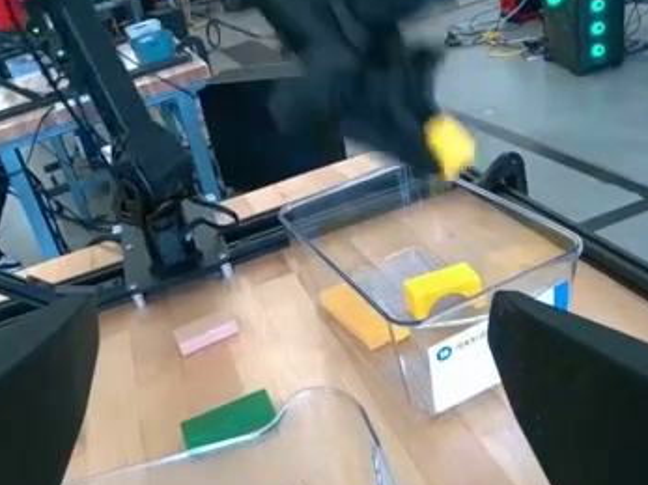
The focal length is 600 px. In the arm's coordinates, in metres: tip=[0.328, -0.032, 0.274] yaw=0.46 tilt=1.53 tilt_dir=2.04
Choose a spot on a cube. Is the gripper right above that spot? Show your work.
Cube: pixel (447, 144)
Going straight down, the gripper lands: below the image
Offset right in the image ≈ 0.110 m
Offset up in the image ≈ 0.316 m
Image right, in the arm's axes = (cos(yaw), sin(yaw)) = (cos(0.46), sin(0.46)) = (0.896, 0.444)
Image up, in the arm's axes = (-sin(yaw), cos(yaw)) = (-0.444, 0.896)
Move = offset right × image right + offset up × image up = 0.110 × (0.896, 0.444) + 0.316 × (-0.444, 0.896) = (-0.042, 0.332) m
New position = tip + move = (0.328, -0.032) + (-0.042, 0.332) = (0.286, 0.300) m
Length of the move = √((-0.042)² + 0.332²) = 0.335 m
Lined up (within 0.02 m)? 0.335 ≥ 0.02, so no
